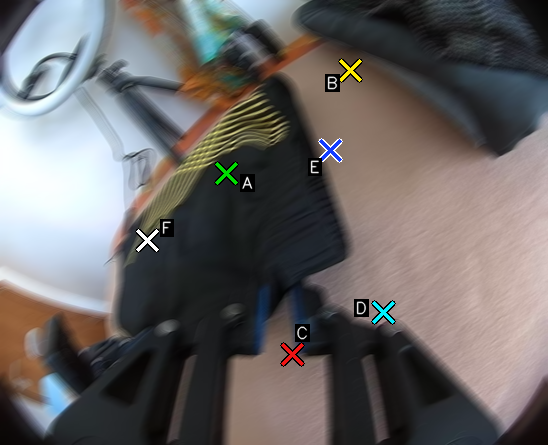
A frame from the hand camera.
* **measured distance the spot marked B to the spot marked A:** 16.2 centimeters
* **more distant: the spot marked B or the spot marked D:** The spot marked B
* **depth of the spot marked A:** 19.2 centimeters
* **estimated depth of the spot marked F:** 30.1 centimeters
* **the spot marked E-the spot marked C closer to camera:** The spot marked C
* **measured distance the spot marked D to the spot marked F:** 34.0 centimeters
